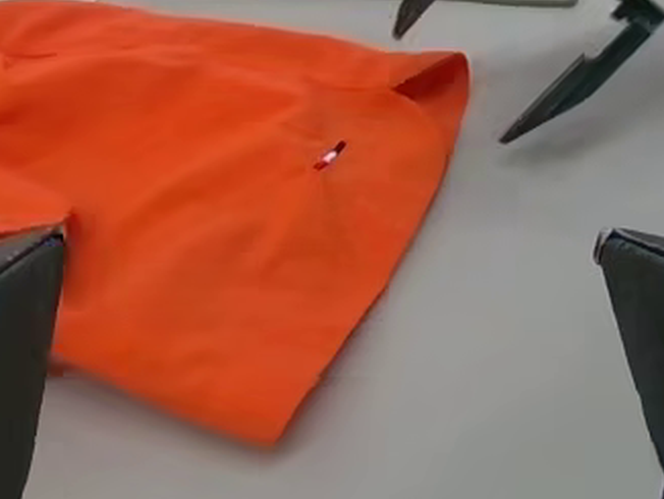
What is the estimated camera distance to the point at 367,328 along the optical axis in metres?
0.308

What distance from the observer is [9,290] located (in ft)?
0.258

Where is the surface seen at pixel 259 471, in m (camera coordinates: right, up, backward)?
(-0.024, -0.071, -0.263)

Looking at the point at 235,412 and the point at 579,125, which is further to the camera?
the point at 579,125

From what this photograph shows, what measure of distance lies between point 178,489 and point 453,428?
0.301ft

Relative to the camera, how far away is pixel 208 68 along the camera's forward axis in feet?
1.431

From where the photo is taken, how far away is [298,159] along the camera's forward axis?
378mm

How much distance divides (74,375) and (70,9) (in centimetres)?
28.6

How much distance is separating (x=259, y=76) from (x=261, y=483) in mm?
243

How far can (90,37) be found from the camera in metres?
0.474

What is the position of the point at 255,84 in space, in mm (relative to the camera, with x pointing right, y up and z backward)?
(-41, 89, -427)

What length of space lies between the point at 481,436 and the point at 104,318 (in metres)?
0.142

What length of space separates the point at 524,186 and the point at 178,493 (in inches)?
8.06

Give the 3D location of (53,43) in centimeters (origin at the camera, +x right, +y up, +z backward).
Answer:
(-16.9, 12.6, -47.4)

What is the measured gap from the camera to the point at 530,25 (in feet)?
1.580

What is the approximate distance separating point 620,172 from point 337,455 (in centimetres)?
19.4

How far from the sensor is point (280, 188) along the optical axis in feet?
1.189

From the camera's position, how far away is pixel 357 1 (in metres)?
0.526

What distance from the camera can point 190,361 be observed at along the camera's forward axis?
285 mm

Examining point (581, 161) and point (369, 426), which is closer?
point (369, 426)

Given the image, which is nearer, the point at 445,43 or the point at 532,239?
the point at 532,239
